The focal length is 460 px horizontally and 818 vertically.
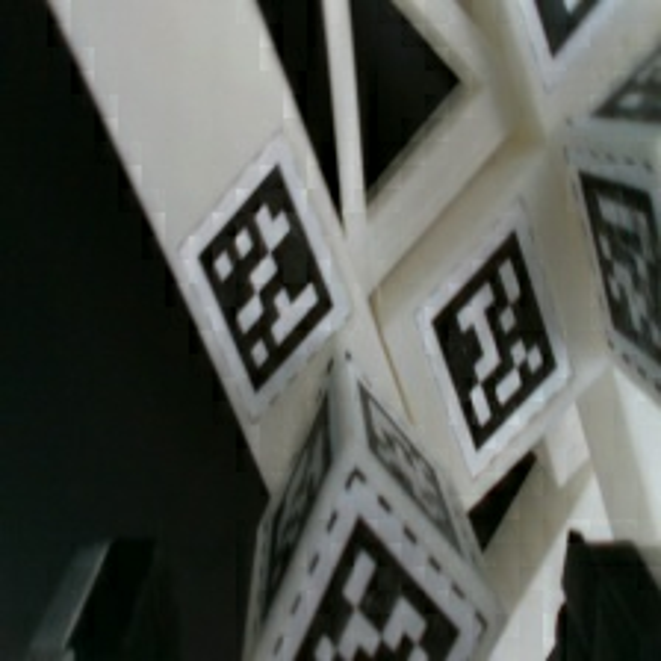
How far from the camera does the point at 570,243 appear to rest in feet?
0.317

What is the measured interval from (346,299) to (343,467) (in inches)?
1.26

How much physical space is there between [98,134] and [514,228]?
15.8cm

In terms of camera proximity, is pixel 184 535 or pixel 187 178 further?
pixel 184 535

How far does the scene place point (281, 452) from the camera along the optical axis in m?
0.101

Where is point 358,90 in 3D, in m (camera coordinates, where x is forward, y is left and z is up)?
(0.184, -0.009, 0.052)

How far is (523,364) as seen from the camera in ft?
0.330

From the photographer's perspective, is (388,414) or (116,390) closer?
(388,414)

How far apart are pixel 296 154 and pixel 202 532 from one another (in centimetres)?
14.6

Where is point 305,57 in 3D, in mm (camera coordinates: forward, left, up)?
(181, 12, 58)

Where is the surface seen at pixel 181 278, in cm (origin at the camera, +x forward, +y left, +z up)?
(9.4, 3.1, 0.5)

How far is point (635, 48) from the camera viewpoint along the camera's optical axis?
91mm

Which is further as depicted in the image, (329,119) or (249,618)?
(329,119)

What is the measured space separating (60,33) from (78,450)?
0.313 feet

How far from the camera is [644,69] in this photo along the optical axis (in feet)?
0.279

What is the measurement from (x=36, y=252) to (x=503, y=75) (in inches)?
7.04

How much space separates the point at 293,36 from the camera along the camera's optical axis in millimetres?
179

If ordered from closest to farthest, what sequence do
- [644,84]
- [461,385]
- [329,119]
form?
[644,84] < [461,385] < [329,119]

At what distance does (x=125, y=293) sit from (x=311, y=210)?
0.127 meters

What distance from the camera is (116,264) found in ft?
0.622

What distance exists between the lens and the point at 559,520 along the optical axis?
0.192m

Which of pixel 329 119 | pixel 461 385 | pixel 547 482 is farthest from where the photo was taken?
pixel 547 482

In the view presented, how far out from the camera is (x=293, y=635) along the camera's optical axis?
2.84 inches
